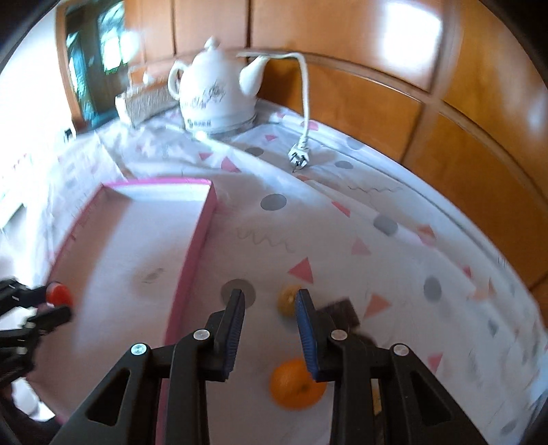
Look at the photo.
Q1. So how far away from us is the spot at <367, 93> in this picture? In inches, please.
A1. 9.6 inches

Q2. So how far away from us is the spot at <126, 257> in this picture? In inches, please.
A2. 7.4 inches

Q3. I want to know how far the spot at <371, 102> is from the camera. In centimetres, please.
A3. 25.0 centimetres

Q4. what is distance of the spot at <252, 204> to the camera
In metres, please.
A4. 0.240 metres

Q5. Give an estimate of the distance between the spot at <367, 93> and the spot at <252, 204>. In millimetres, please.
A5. 255 millimetres

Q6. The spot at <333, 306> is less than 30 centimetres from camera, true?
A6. yes

